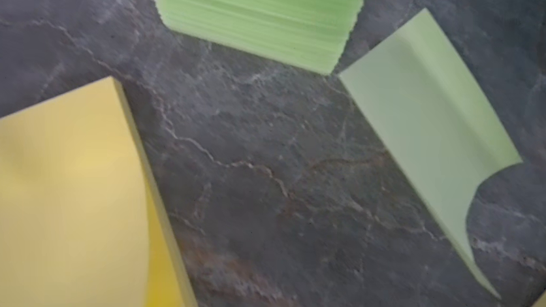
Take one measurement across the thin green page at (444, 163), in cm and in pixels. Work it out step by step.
Physical size ≈ 3.3 cm
Edges: (412, 185), (502, 124)
Apparent size = √((502 - 412)² + (185 - 124)²) = 109 px
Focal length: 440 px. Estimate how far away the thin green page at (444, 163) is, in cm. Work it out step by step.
Distance = focal length × physical size / apparent size = 440 × 3.3 / 109 = 13.3 cm
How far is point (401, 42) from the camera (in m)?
0.135
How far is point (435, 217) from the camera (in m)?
0.134
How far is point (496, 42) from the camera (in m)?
0.140
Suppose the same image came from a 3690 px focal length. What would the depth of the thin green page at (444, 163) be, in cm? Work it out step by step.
Distance = focal length × physical size / apparent size = 3690 × 3.3 / 109 = 111.7 cm
